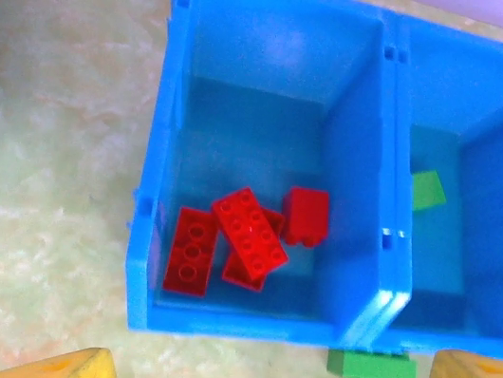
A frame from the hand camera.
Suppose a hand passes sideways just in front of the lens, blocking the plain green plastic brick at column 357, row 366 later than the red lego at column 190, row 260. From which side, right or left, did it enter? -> left
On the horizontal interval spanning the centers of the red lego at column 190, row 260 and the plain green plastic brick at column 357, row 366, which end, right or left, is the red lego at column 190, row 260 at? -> left
